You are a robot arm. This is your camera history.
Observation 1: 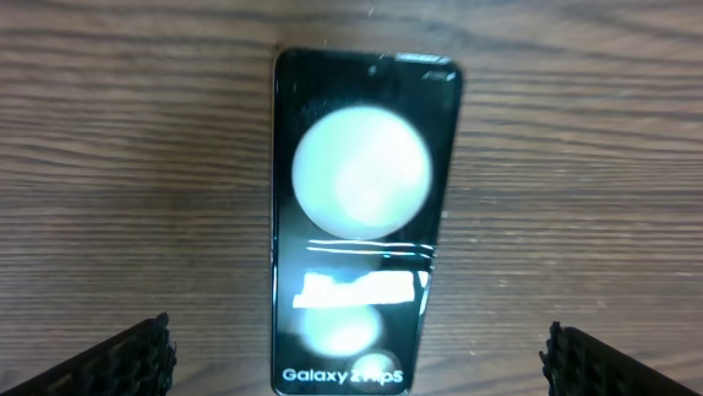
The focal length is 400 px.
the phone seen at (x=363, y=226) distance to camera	168 mm
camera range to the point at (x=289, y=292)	178 mm
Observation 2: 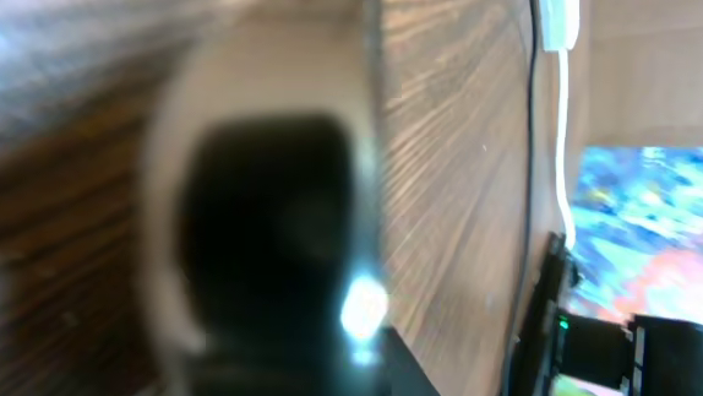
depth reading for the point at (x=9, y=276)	67 mm
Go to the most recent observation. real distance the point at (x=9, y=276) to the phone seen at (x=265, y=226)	55 mm
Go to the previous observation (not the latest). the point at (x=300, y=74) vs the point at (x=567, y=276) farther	the point at (x=567, y=276)
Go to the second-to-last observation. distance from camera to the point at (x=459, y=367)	205 mm
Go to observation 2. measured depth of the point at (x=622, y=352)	342 mm
